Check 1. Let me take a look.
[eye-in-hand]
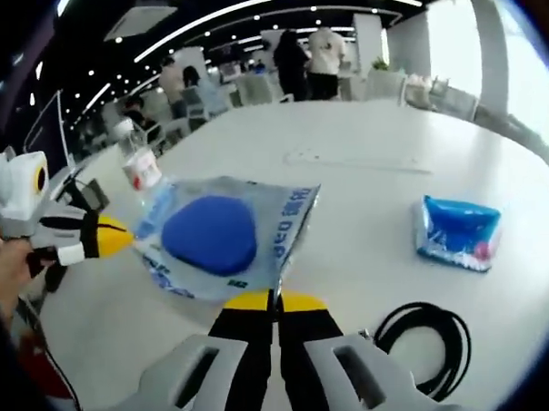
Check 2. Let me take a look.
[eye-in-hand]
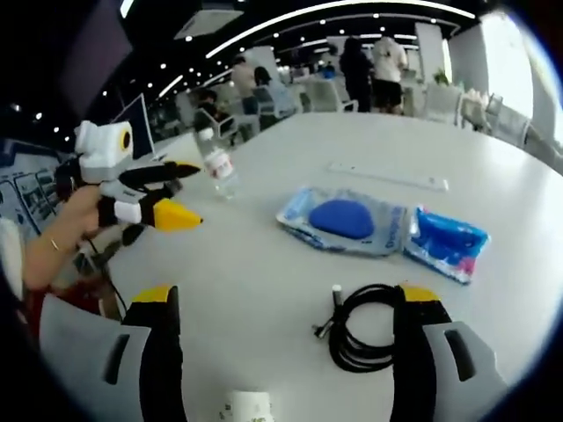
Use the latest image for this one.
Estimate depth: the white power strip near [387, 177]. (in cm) 36.8 centimeters
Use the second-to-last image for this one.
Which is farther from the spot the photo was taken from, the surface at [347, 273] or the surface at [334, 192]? The surface at [334, 192]
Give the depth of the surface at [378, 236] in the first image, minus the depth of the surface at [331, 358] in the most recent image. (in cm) 5.1 centimeters
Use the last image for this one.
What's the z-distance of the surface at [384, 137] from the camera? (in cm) 53.1 centimeters
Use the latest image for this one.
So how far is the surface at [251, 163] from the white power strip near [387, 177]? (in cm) 41.0 centimeters
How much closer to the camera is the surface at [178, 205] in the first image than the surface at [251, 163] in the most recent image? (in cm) 38.1 centimeters
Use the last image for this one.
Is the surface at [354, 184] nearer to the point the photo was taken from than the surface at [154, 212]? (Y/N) N
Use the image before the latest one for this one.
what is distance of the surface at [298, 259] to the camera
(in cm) 20.0 centimeters
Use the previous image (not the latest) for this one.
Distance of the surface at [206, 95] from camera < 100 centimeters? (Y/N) N
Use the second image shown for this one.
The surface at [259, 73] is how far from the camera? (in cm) 212.3 centimeters
